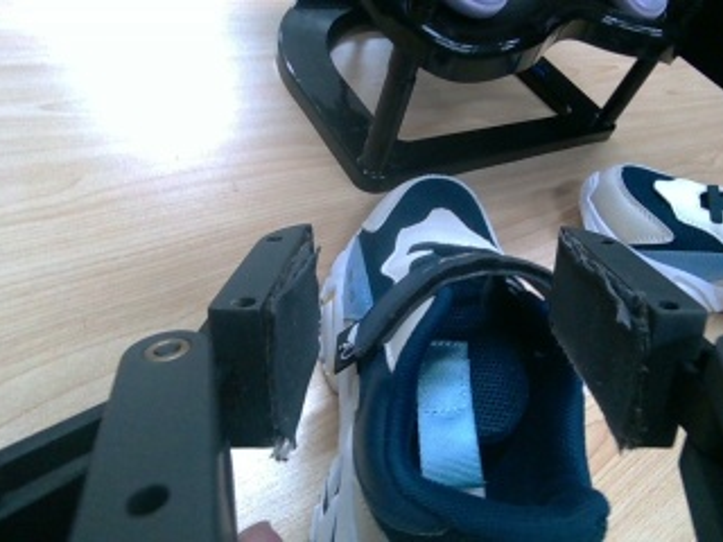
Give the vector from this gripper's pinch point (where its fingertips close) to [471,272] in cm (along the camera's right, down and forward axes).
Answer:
(2.3, 0.5, 5.5)

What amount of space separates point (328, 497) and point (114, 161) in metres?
0.212

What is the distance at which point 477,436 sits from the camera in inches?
6.60

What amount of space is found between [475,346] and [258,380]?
0.123 m

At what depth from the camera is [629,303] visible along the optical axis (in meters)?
0.079

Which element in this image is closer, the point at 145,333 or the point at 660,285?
the point at 660,285

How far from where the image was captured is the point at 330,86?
0.349 m

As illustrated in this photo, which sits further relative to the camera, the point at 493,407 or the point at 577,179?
the point at 577,179

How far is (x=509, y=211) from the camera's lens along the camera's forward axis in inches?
13.05

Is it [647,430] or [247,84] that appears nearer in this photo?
[647,430]

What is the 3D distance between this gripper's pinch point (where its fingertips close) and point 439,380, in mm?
86

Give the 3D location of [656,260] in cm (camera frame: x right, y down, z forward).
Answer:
(18.5, -0.6, 29.1)

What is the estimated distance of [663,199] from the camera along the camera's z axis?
0.293 m

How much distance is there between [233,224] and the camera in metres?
0.271

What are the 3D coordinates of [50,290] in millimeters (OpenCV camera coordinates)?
(-136, 8, 227)

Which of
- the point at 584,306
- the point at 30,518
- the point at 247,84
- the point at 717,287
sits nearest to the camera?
the point at 30,518

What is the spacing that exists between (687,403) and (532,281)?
9.6 centimetres

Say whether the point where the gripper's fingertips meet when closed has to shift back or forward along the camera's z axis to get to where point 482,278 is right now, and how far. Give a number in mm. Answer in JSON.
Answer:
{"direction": "forward", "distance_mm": 71}

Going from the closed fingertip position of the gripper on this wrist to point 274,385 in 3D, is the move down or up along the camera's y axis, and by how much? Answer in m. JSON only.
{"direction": "down", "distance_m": 0.023}

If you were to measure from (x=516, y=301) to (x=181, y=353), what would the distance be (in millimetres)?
136

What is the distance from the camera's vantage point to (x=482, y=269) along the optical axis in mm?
162

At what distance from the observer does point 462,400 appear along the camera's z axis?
172 mm

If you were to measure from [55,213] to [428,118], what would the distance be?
0.824 feet

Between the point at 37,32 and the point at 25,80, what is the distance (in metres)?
0.051

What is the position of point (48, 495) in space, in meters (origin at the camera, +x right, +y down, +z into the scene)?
(-0.039, 0.029, 0.065)

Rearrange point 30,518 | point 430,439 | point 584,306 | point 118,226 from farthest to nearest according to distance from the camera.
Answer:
point 118,226
point 430,439
point 584,306
point 30,518

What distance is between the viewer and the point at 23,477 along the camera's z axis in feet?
0.220
